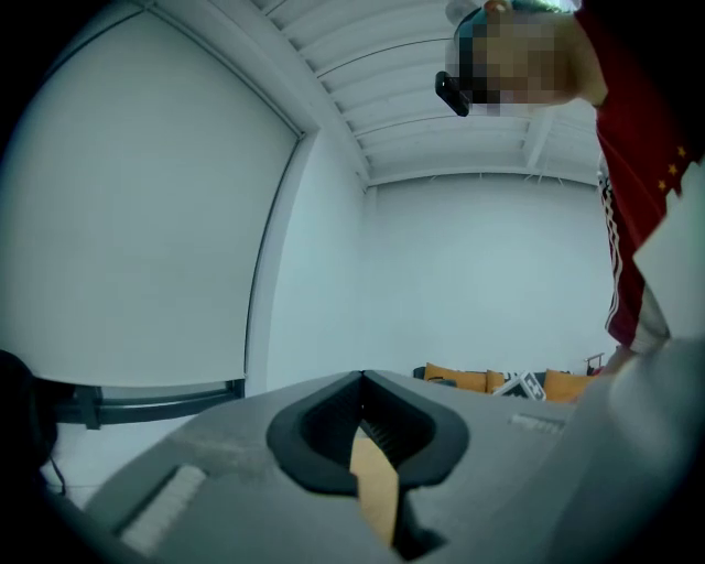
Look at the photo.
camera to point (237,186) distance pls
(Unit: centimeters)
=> Roughly 77.4 cm
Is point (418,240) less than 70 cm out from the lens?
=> No
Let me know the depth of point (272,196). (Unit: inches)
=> Roughly 39.7 in
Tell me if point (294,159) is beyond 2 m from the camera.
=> No
